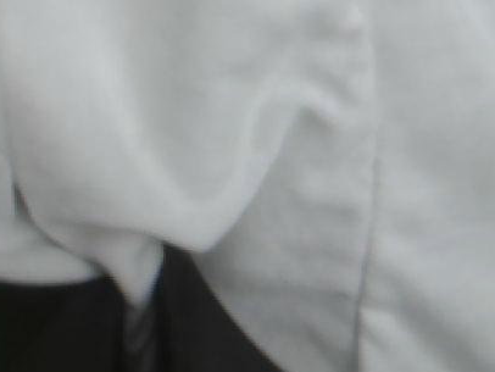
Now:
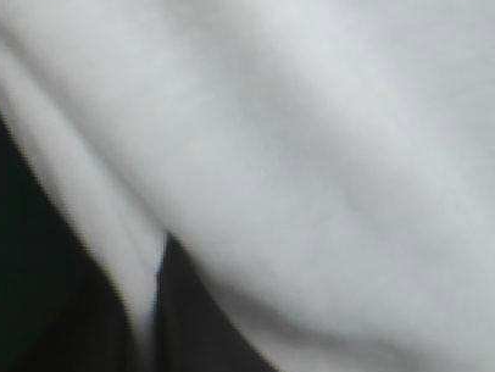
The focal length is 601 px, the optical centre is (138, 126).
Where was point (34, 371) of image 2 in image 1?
on the gripper
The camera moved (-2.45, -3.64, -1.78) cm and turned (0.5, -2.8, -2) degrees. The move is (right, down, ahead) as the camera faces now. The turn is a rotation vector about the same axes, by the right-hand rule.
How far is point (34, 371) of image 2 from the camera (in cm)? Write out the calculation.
Match in image 1: it moves with the camera, so can't triangulate
Depth by eye ≈ 7.3 cm
